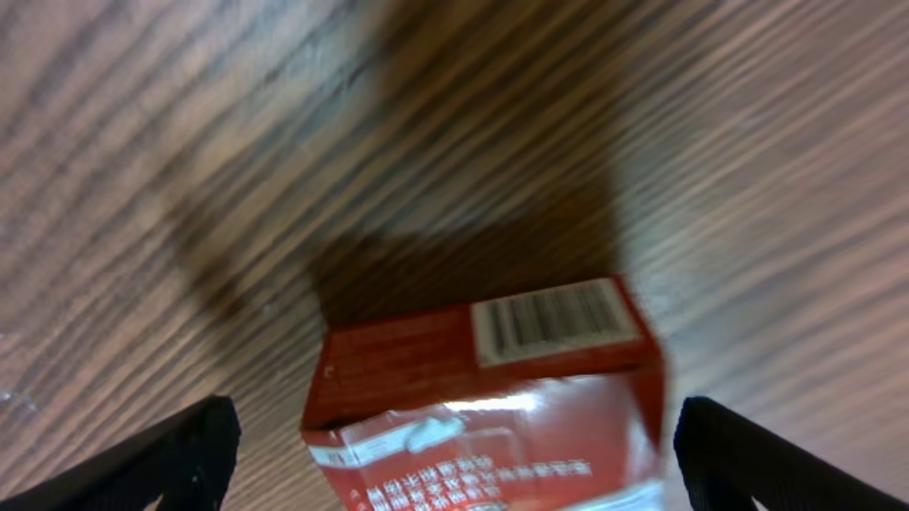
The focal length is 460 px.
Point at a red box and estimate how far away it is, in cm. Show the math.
Position in the image: (485, 406)
Opposite edges: (310, 395), (663, 392)
Apparent span = √((663 − 310)² + (395 − 392)²) = 353 px
Physical span ≈ 6.8 cm
Depth = focal length × physical span ÷ apparent span = 460 × 6.8 ÷ 353 = 8.9 cm
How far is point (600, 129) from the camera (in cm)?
8.9
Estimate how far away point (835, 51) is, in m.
0.083
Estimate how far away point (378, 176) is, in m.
0.092
